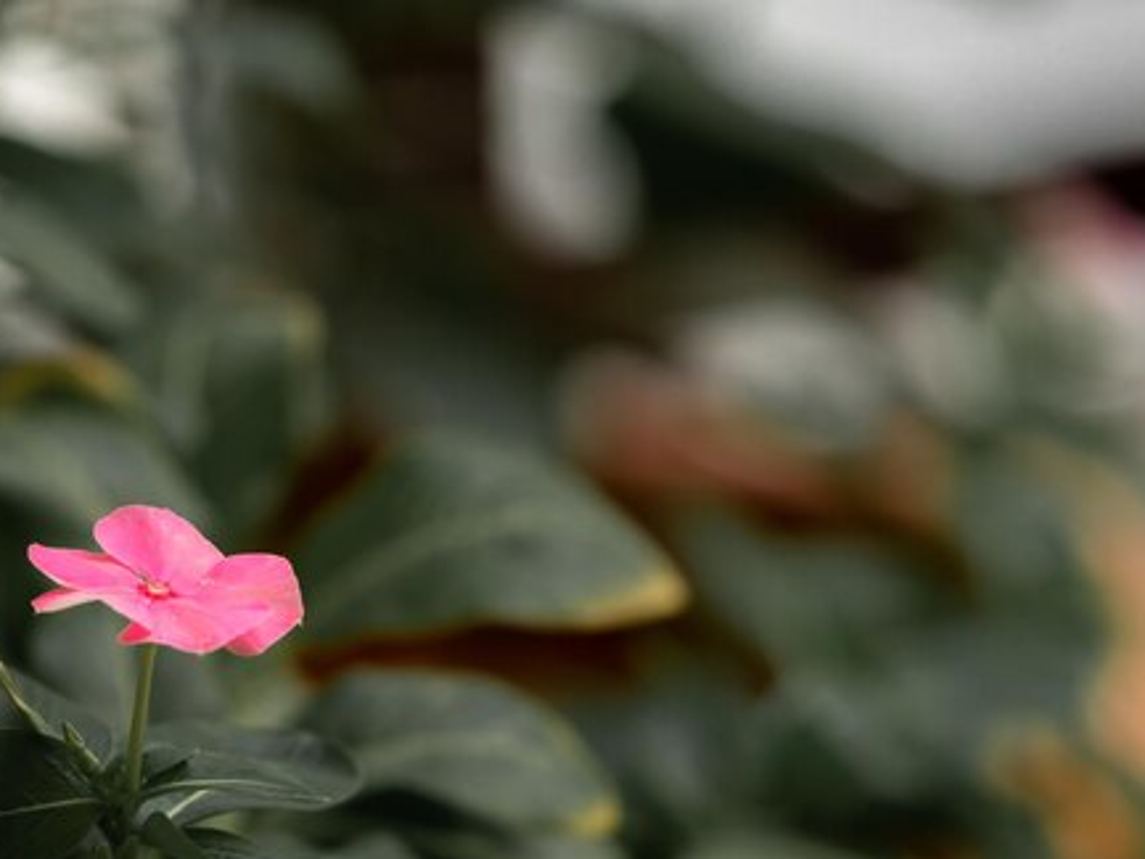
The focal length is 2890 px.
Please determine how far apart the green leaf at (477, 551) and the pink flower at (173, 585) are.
Estimated: 166 mm.
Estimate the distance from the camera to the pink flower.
It's 404 mm away.
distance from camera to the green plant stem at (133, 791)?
416 mm, roughly.
